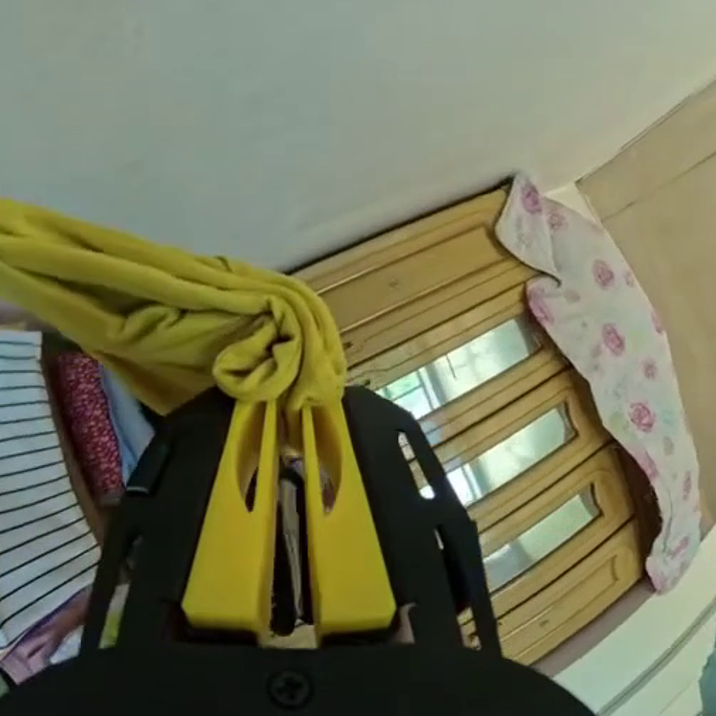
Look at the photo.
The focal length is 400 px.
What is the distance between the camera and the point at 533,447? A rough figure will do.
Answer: 62 in.
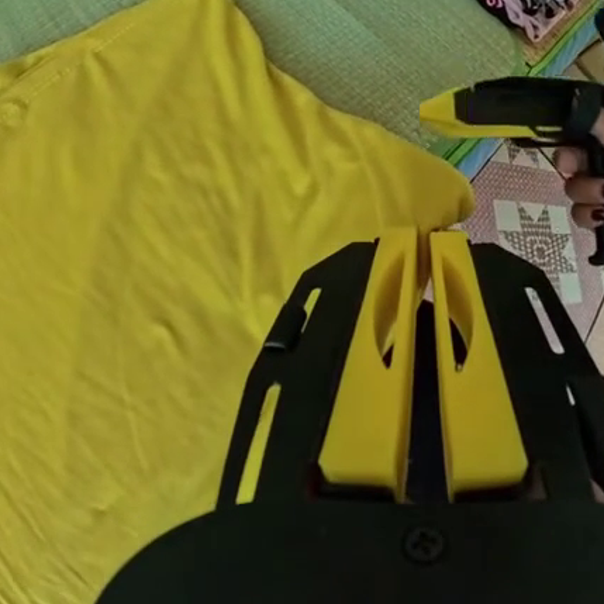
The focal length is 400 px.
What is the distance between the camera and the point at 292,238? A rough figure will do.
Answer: 15 in.
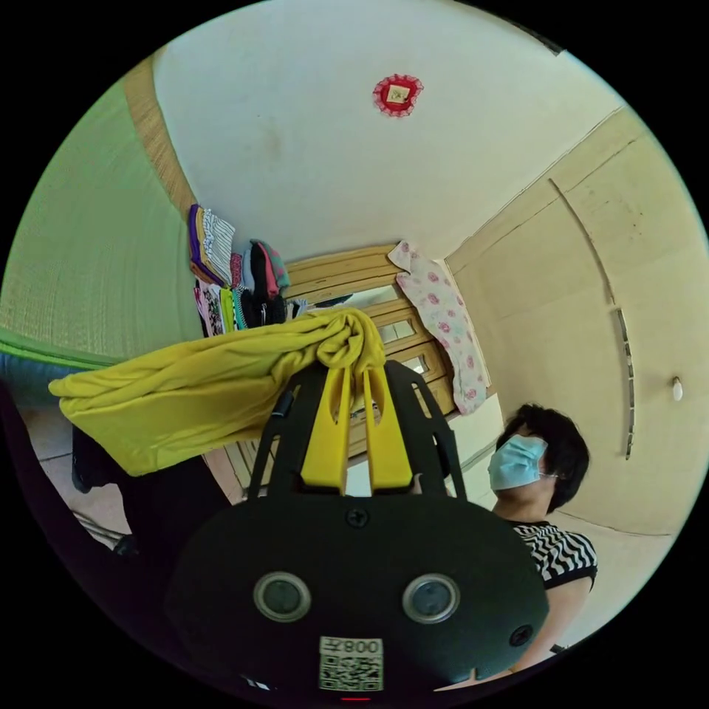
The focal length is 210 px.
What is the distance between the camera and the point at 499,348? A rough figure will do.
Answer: 99 in.
